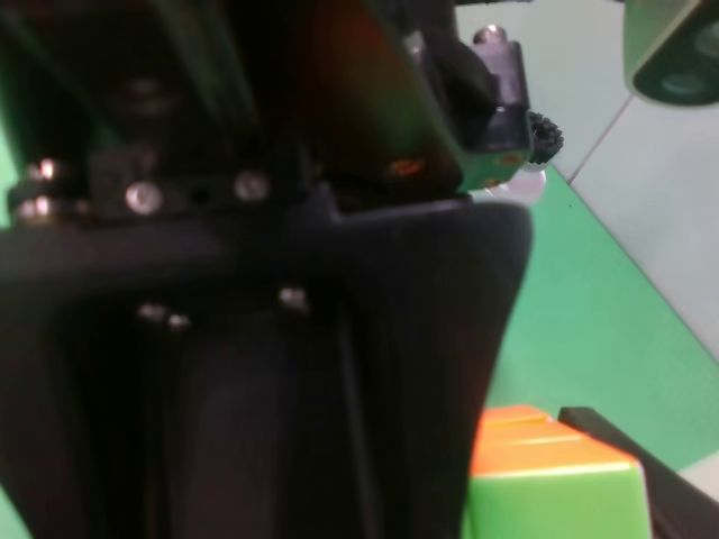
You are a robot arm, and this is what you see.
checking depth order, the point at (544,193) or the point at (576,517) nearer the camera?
point at (576,517)

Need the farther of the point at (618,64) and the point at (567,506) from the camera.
point at (618,64)

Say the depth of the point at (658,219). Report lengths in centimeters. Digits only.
51

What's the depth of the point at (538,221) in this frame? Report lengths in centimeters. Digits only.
54

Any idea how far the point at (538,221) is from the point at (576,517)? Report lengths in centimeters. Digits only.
47

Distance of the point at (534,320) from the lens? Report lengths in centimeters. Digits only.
47

